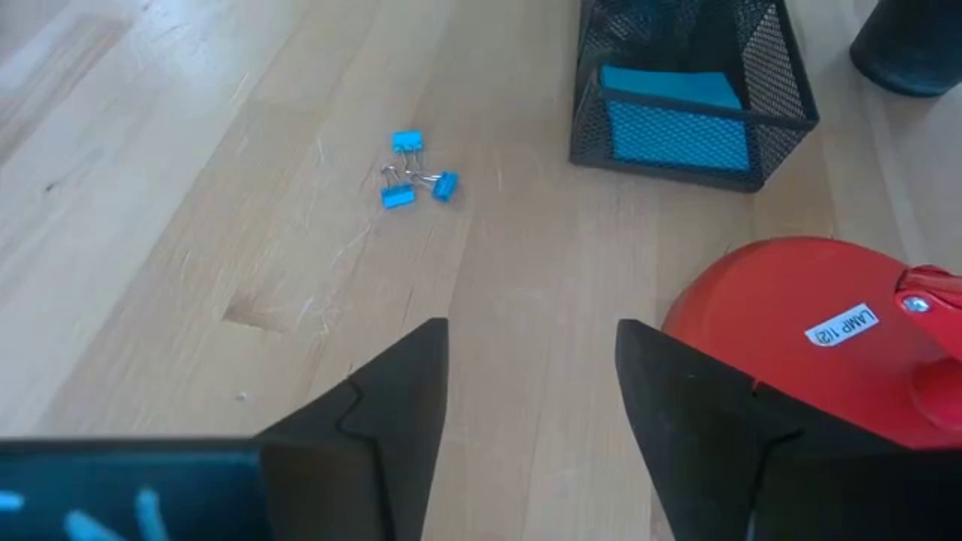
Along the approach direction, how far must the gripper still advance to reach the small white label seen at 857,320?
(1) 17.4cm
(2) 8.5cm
(2)
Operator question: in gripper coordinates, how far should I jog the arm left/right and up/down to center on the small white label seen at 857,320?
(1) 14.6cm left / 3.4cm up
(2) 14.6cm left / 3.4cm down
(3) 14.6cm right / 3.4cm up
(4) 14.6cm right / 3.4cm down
(4)
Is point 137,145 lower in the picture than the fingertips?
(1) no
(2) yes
(1)
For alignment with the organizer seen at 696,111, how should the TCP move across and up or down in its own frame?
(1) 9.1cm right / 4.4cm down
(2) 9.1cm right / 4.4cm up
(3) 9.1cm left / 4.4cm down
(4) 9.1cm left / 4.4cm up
(2)
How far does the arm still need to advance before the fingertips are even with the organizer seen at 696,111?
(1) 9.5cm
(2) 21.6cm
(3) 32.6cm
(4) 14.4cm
(4)
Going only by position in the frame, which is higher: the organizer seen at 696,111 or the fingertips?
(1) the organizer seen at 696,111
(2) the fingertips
(1)
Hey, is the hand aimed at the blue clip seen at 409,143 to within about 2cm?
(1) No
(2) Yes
(1)
